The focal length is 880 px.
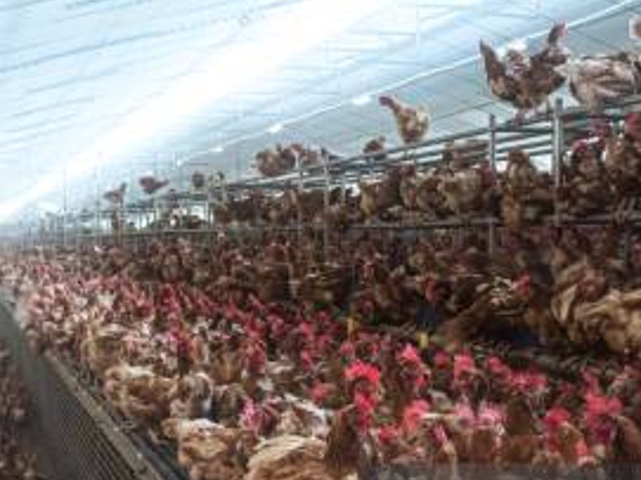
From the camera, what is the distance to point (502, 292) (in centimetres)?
384

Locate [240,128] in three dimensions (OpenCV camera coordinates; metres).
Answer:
(-1.66, -2.20, 18.16)

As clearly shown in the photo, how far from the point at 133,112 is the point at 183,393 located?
13173 millimetres

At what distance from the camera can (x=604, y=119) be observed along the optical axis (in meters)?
3.84

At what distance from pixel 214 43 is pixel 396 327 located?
23.6 ft

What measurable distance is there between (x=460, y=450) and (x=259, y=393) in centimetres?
167

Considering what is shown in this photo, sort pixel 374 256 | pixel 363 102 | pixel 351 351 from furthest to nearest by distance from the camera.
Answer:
pixel 363 102
pixel 374 256
pixel 351 351

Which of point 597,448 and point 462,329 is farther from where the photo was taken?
point 462,329

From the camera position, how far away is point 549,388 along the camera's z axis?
3.27 meters

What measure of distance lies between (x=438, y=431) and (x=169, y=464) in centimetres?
175

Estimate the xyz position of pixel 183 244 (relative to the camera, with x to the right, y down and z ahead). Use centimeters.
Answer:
(-158, 6, 1008)

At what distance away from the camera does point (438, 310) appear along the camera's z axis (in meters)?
4.51

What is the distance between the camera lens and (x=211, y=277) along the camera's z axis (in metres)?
7.70

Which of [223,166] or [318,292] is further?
[223,166]

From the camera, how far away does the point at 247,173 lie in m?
24.9

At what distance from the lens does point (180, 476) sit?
11.2 ft

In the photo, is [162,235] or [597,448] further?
[162,235]

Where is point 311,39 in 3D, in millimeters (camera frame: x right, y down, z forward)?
(-151, -2454, 11392)

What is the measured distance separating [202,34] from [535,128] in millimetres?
6599

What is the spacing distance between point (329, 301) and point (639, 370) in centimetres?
267

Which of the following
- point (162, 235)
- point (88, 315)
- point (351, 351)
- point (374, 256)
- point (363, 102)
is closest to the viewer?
point (351, 351)

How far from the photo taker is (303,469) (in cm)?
243

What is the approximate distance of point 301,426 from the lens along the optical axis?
2942 millimetres
